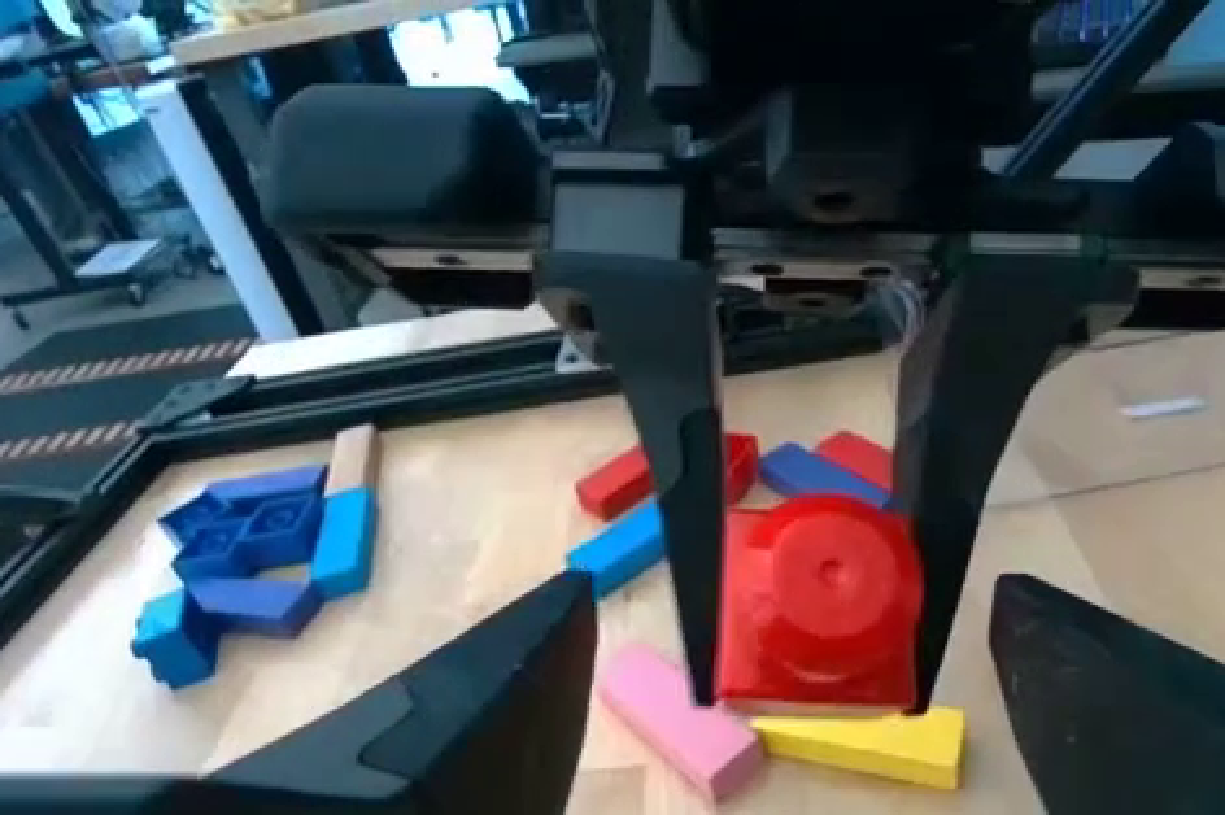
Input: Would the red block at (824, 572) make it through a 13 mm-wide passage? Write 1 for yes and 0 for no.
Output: 0
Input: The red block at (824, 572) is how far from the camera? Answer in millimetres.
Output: 114 mm
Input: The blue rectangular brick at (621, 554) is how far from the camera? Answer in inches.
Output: 15.2 in
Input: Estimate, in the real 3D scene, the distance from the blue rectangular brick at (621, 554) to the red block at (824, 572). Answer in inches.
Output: 11.0 in
